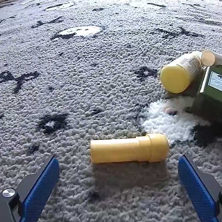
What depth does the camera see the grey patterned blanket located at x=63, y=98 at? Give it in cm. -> The depth is 17.0cm.
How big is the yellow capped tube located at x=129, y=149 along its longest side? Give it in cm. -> I'd say 5.5cm.
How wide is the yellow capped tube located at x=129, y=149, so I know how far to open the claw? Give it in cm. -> About 1.7cm across.
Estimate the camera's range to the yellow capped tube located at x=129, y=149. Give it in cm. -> It's about 11.6cm away.
